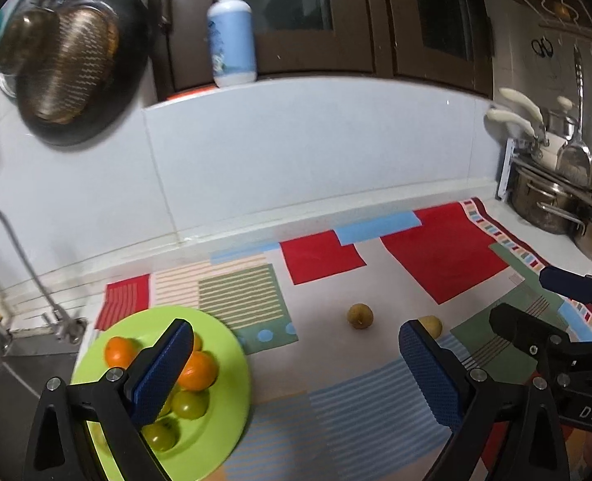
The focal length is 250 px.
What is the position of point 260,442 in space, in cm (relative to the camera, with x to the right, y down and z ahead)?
(-3.0, 16.6, 15.9)

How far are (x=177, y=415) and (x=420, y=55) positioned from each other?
665 millimetres

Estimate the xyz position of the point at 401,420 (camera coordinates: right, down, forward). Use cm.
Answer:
(9.1, 15.3, 16.2)

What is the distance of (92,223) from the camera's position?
29.7 cm

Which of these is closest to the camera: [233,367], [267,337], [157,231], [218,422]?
[218,422]

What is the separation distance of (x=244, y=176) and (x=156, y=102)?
0.591ft

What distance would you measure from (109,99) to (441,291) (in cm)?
47.8

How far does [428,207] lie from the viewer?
44.0cm

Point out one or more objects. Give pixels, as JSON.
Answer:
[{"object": "sink", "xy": [14, 366]}]

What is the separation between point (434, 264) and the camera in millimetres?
326

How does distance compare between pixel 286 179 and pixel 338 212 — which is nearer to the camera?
pixel 286 179

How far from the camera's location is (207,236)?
0.368 m

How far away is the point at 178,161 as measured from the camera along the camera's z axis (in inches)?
11.96

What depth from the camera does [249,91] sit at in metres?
0.284

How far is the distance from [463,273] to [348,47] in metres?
0.408

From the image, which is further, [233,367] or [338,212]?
[338,212]

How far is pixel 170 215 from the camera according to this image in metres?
0.338

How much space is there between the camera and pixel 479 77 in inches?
16.09
